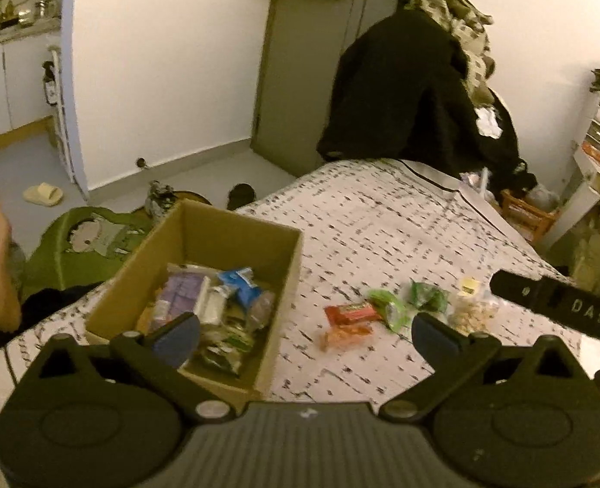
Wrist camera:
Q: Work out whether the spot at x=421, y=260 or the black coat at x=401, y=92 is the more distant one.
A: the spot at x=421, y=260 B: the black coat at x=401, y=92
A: B
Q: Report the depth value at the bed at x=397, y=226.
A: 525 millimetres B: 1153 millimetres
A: A
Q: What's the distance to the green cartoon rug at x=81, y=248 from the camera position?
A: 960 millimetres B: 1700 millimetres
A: A
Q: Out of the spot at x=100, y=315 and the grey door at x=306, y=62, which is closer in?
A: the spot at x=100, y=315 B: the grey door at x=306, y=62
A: A
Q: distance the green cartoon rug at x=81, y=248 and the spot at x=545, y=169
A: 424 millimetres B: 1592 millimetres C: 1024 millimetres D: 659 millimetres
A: B
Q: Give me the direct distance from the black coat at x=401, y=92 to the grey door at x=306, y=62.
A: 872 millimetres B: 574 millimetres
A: A
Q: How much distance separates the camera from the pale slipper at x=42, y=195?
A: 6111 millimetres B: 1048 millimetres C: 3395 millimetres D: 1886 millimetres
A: B
